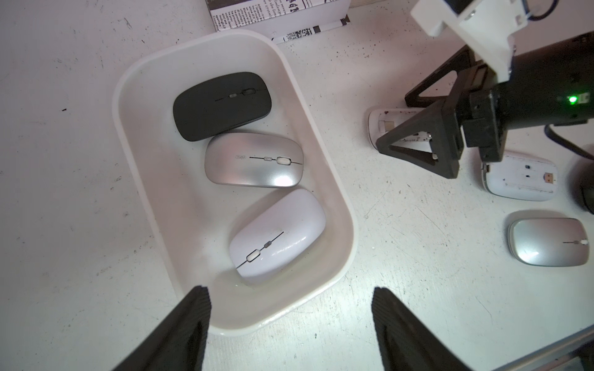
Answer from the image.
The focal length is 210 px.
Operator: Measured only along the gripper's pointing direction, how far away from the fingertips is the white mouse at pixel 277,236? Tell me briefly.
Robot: Looks like 0.11 m.
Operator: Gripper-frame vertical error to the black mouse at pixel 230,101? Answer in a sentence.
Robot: The gripper's vertical error to the black mouse at pixel 230,101, expressed in its own frame, is 0.06 m up.
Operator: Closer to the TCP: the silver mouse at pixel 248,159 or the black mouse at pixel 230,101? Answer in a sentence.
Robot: The silver mouse is the nearer one.
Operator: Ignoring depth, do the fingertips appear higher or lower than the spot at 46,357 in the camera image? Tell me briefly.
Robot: The fingertips are higher in the camera image.
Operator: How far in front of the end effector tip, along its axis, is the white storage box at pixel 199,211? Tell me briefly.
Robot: Roughly 0.13 m.
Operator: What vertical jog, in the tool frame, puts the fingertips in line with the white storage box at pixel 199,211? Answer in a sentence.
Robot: Move 0.05 m down.
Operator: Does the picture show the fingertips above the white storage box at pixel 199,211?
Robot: No.
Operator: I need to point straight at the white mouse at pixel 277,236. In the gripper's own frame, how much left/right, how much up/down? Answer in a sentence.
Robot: It's 0.02 m left and 0.06 m down in the gripper's frame.
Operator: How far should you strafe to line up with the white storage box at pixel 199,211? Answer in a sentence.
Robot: It comes to 0.11 m left.
